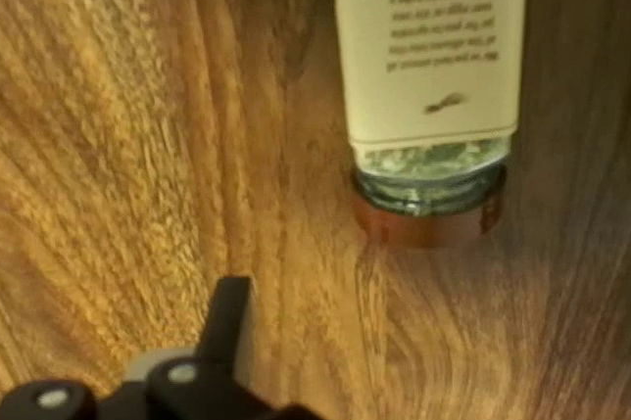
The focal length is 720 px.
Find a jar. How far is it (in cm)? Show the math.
Location: (431, 17)
Opposite edges: (340, 51), (522, 51)
Apparent size = 522 - 340 = 182 px
Physical size: about 4.2 cm
Depth = focal length * physical size / apparent size = 720 * 4.2 / 182 = 16.6 cm
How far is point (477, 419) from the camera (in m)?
0.315
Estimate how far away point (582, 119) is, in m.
0.226
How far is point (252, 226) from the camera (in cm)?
24.8
